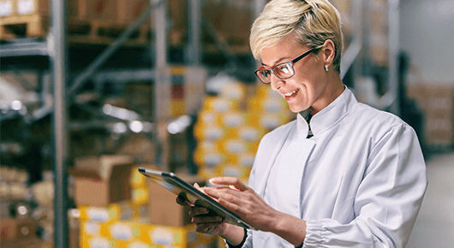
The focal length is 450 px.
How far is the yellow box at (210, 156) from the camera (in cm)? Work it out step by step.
Edge pixels: (193, 153), (223, 161)
True size ≈ 33.7 cm
Size in pixels = √((223 - 193)² + (161 - 153)²) = 31 px
Distance from the camera = focal length × true size / size in pixels = 450 × 33.7 / 31 = 489.2 cm
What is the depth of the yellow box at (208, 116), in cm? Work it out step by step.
Edge pixels: (197, 116), (221, 117)
True size ≈ 25.6 cm
Size in pixels = √((221 - 197)² + (117 - 116)²) = 24 px
Distance from the camera = focal length × true size / size in pixels = 450 × 25.6 / 24 = 480.0 cm
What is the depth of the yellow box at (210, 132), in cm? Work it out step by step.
Edge pixels: (193, 132), (224, 132)
True size ≈ 34.0 cm
Size in pixels = 224 - 193 = 31 px
Distance from the camera = focal length × true size / size in pixels = 450 × 34.0 / 31 = 493.5 cm
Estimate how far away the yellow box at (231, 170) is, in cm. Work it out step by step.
Edge pixels: (218, 169), (250, 172)
True size ≈ 33.6 cm
Size in pixels = √((250 - 218)² + (172 - 169)²) = 32 px
Distance from the camera = focal length × true size / size in pixels = 450 × 33.6 / 32 = 472.5 cm
